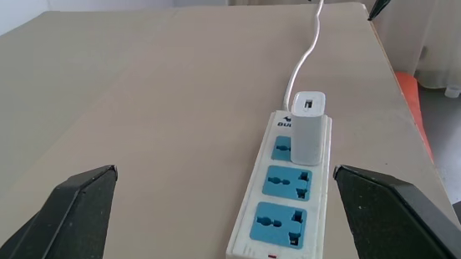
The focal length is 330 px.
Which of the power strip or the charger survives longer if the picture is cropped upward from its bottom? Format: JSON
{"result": "the charger"}

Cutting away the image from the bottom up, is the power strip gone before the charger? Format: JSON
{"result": "yes"}

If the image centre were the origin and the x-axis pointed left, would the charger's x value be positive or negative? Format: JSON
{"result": "negative"}

